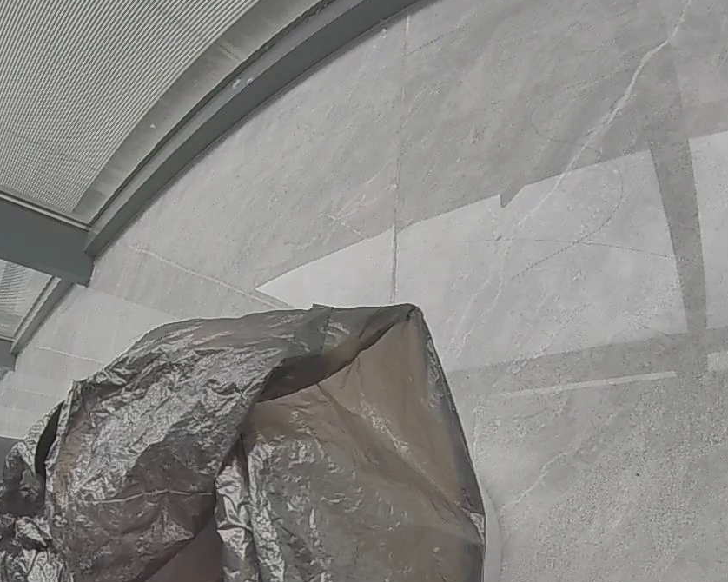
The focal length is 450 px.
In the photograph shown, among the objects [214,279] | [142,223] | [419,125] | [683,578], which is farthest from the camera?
[142,223]

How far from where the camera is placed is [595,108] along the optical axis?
37.1 cm

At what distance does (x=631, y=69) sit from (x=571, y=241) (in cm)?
18.4

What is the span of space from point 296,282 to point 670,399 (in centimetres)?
42.6

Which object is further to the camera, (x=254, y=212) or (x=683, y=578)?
(x=254, y=212)

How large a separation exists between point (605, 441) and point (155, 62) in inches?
38.52

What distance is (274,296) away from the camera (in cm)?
57.8

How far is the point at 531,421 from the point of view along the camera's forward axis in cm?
30.6

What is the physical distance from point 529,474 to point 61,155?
124.7 cm

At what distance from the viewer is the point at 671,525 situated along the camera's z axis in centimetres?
21.4

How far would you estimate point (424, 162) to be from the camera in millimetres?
485

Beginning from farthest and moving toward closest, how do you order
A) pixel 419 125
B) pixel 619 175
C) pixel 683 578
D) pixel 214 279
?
pixel 214 279
pixel 419 125
pixel 619 175
pixel 683 578

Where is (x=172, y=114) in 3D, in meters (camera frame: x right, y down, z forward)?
(-0.414, -0.392, 0.965)

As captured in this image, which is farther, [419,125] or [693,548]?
[419,125]

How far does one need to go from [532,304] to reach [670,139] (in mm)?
178

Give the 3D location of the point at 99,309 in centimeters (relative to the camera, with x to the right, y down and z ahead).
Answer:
(-70.3, 1.9, 114.4)

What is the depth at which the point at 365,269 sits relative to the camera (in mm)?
483

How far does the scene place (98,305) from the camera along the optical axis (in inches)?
45.69

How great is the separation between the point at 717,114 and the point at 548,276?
0.644 ft

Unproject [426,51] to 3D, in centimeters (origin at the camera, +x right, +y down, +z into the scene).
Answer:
(7.1, -31.2, 56.9)

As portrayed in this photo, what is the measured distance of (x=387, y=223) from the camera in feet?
1.597

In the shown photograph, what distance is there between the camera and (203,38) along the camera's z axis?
0.799 metres

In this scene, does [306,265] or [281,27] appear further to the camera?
[281,27]
